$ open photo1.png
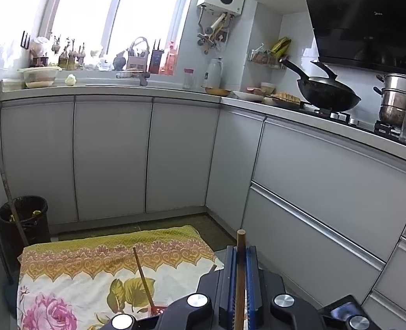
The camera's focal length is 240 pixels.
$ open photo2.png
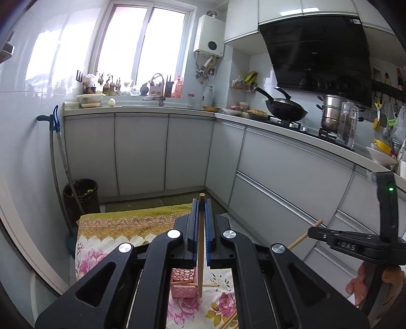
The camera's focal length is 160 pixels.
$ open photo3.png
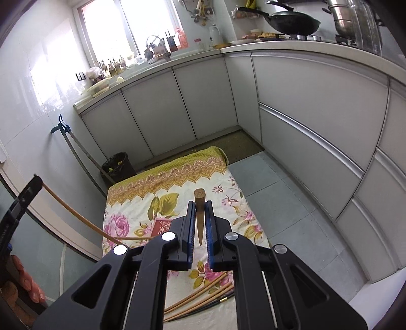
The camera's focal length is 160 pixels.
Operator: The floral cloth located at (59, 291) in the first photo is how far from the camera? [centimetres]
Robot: 47.1
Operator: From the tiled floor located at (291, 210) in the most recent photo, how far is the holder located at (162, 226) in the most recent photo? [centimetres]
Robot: 68.0
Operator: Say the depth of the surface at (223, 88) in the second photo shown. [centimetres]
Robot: 157.3
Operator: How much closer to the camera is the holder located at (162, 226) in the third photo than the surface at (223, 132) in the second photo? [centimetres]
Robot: 79.6
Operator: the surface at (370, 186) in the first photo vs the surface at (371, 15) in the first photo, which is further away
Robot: surface at (371, 15) in the first photo
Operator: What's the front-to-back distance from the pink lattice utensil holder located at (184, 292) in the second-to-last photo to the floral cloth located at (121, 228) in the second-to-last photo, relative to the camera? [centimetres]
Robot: 23.1
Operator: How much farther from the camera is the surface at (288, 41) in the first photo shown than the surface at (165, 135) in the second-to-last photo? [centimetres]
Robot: 41.2
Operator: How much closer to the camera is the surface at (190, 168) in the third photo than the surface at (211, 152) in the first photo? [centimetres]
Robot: 75.5
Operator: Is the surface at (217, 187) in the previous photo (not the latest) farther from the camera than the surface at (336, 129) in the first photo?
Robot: yes
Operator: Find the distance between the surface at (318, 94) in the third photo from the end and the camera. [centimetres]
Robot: 100.0
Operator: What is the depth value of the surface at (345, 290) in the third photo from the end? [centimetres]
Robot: 68.3
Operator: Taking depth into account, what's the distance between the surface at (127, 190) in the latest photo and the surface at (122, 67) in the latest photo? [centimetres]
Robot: 138.6
